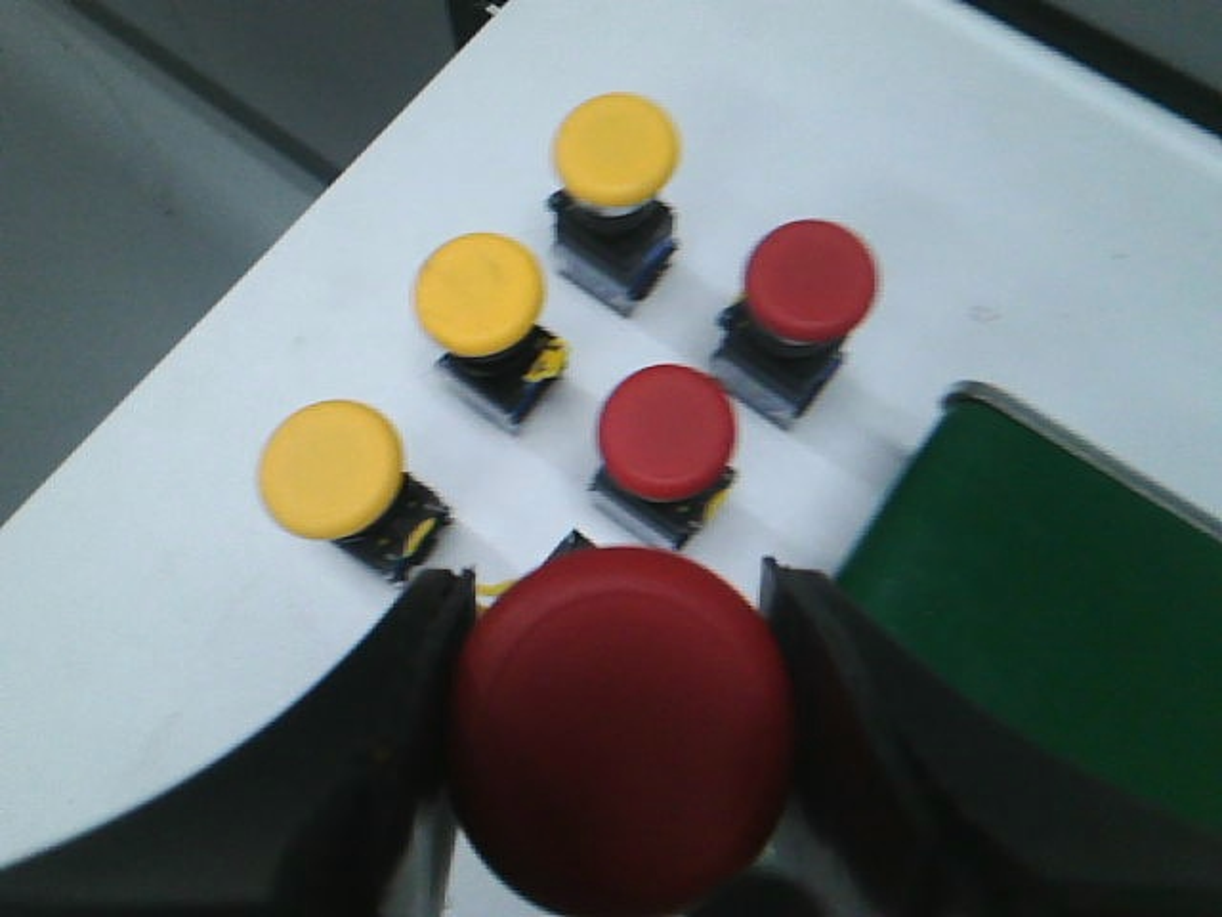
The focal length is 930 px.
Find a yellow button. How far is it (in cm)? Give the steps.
Location: (333, 459)
Endpoints: (260, 469), (401, 469)
Span in the image = 401 - 260 = 141 px
Physical span ≈ 3.7 cm
Distance from the camera = focal length × physical span / span in the image = 930 × 3.7 / 141 = 24.4 cm
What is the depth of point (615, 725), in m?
0.10
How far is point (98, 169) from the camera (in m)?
1.25
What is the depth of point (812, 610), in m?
0.11
